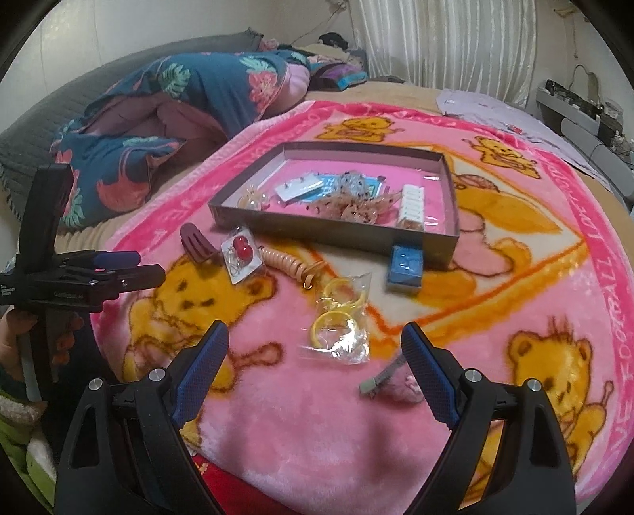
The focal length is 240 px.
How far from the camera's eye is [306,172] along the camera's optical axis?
0.397 m

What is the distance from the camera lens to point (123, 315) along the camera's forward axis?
232 mm

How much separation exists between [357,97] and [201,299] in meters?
1.094

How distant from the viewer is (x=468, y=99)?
36.64 inches

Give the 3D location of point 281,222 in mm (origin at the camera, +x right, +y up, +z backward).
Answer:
(-36, 41, -265)

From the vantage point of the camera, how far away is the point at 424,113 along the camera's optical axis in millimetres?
602

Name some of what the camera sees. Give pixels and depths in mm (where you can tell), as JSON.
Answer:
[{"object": "peach spiral tie", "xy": [285, 262]}, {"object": "shallow cardboard box", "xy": [317, 235], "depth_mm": 259}, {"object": "pink bear blanket", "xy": [317, 428], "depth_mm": 141}, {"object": "folded floral quilt", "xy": [167, 119], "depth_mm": 510}, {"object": "grey clip", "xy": [380, 376], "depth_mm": 144}, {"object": "blue box", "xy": [405, 266], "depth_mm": 205}]

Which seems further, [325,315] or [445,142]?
[445,142]

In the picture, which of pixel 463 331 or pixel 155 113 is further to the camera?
pixel 155 113

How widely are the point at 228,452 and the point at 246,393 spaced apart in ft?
0.189

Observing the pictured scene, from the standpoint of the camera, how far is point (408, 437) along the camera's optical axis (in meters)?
0.126

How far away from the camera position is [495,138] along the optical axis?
0.489 metres

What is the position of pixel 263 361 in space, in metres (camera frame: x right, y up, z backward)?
(-0.041, -0.080, -0.177)

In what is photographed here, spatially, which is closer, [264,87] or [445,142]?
[445,142]

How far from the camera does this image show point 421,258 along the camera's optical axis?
8.20 inches

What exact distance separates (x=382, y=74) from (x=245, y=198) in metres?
2.713

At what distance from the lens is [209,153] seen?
2.000 ft

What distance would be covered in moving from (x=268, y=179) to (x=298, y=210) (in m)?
0.125
